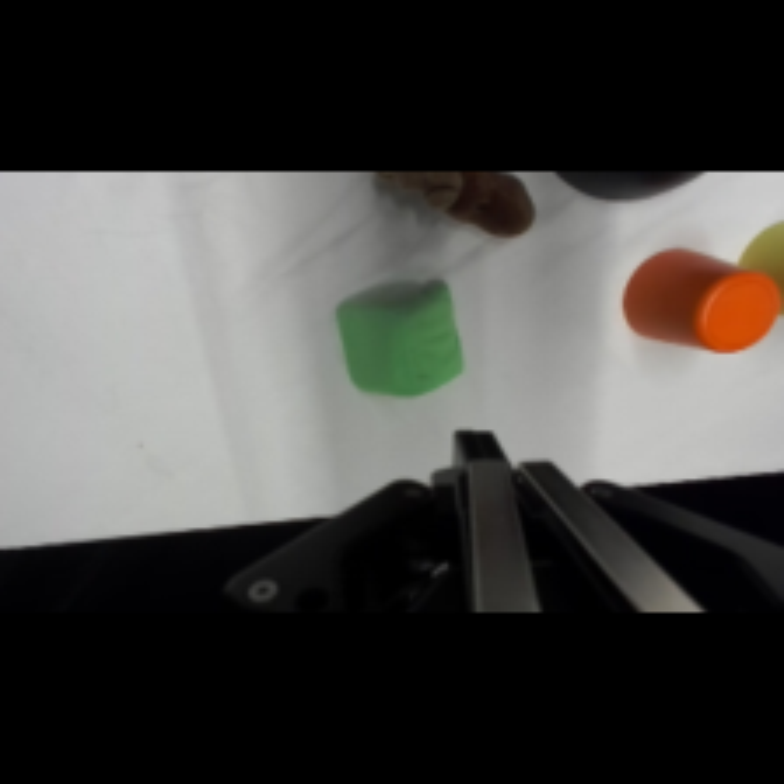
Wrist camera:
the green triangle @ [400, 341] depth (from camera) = 321 millimeters.
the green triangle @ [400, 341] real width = 95 millimeters.
